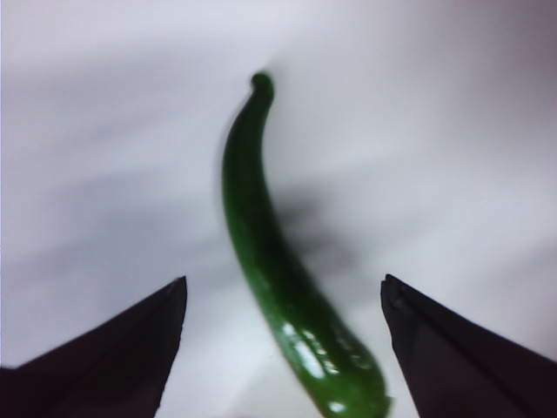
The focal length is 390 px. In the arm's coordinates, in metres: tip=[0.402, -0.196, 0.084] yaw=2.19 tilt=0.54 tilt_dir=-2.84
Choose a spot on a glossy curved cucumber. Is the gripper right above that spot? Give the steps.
Glossy curved cucumber: at (278, 270)
Where the gripper would land: (271, 285)
Gap right in the image: about 0.003 m
Gap up in the image: about 0.006 m
Image right, in the arm's axes = (cos(yaw), sin(yaw)) = (cos(2.19), sin(2.19)) = (-0.580, 0.814)
Image up, in the arm's axes = (-sin(yaw), cos(yaw)) = (-0.814, -0.580)
Move = gap right * image right + gap up * image up = 0.003 * (-0.580, 0.814) + 0.006 * (-0.814, -0.580) = (-0.007, -0.001) m
New position = tip + move = (0.402, -0.196) + (-0.007, -0.001) = (0.395, -0.197) m
Length of the move = sqrt((-0.007)^2 + (-0.001)^2) = 0.007 m
Lined up (within 0.02 m)? 0.007 < 0.02, so yes
